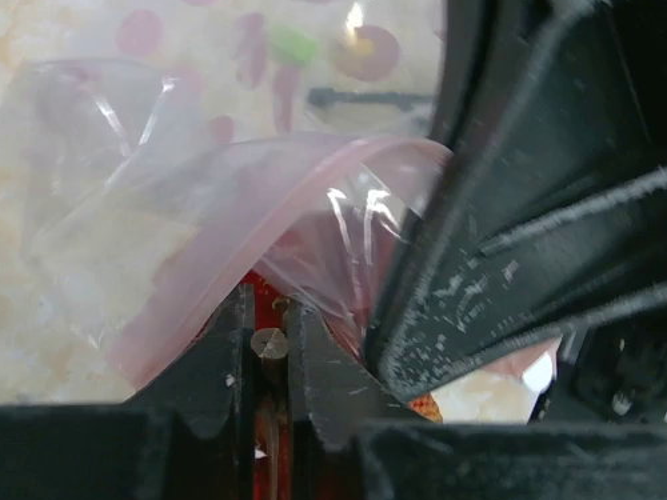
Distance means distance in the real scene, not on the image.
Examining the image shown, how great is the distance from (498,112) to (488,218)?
0.02 metres

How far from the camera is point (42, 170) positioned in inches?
15.47

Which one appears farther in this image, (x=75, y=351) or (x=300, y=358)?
(x=75, y=351)

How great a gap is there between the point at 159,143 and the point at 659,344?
0.41m

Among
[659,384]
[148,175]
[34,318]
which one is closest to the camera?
[34,318]

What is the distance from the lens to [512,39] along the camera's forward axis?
11.3 centimetres

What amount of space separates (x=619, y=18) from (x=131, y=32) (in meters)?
0.43

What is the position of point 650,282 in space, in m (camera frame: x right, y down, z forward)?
(0.065, 0.006, 0.126)

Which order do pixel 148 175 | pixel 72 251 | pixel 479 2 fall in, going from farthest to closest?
pixel 148 175 > pixel 72 251 > pixel 479 2

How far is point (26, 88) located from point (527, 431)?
1.540 feet

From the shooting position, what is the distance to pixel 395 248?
0.13 m

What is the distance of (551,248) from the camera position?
0.13 metres

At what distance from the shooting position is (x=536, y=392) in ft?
1.45

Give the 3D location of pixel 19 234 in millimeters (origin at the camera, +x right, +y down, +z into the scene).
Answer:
(-215, -11, 372)

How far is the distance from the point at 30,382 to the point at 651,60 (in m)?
0.36

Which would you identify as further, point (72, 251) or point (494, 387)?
point (494, 387)

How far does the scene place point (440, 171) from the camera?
0.12 m

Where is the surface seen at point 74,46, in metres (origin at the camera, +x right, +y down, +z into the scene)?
(-0.209, -0.164, 0.437)

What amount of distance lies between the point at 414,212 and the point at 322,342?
39 mm

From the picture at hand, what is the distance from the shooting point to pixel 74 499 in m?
0.04

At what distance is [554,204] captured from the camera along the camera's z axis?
0.405 ft

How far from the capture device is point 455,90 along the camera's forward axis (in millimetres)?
129
